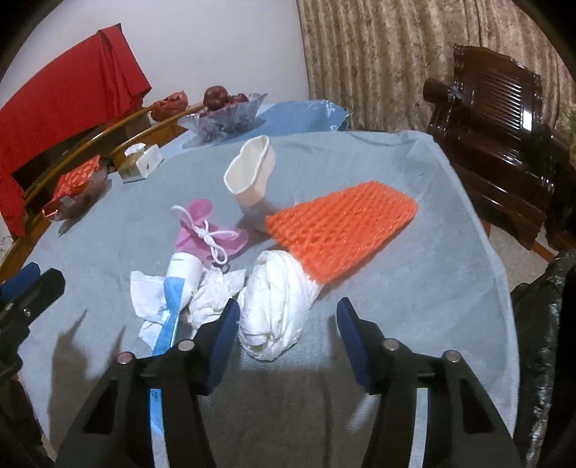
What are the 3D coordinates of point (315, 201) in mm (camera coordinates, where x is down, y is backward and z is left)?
(-36, -180, -22)

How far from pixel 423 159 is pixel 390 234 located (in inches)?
5.90

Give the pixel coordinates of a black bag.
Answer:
(547, 324)

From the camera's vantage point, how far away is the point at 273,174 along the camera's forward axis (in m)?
0.18

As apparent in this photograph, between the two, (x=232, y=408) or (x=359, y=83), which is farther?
(x=359, y=83)

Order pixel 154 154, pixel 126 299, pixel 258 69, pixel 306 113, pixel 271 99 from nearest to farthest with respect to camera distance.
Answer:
pixel 126 299
pixel 154 154
pixel 306 113
pixel 258 69
pixel 271 99

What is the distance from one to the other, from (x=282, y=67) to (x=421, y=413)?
95.82 inches

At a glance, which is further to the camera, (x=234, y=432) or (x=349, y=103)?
(x=349, y=103)

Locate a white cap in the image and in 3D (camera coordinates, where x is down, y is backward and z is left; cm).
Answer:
(188, 266), at (1.5, -14.9, 7.3)

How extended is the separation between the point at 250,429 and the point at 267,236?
162 millimetres

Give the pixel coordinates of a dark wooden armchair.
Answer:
(504, 144)

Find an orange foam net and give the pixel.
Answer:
(342, 227)

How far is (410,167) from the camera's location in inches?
9.31

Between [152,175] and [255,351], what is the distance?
0.50 m

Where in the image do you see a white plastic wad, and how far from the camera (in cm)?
(277, 310), 11.6 cm

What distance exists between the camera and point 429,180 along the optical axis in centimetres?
20.4

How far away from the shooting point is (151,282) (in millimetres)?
157

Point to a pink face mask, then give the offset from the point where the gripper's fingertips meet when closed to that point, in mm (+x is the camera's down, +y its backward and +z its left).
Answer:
(205, 234), offset (-45, -41, 68)

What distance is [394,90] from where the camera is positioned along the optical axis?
55.35 inches

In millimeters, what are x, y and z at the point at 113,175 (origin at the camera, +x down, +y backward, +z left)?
(-241, -557, 599)

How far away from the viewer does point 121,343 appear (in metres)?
0.14

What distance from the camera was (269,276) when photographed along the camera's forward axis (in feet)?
0.41

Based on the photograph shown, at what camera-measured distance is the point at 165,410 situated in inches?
1.65
